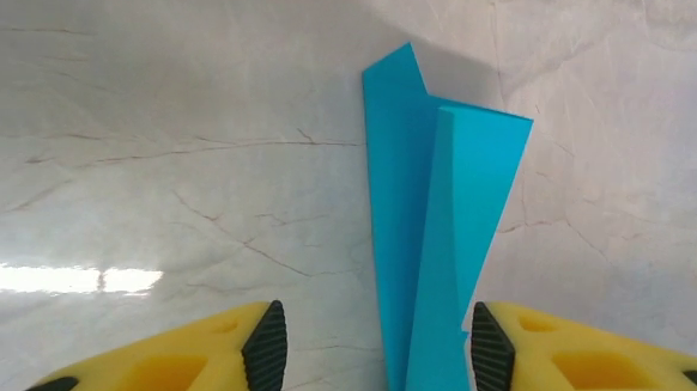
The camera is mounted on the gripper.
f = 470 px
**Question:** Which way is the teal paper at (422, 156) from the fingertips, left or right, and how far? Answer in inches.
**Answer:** right by 0.7 inches

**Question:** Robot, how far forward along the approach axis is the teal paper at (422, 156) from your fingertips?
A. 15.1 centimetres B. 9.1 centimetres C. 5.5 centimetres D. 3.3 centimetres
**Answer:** B

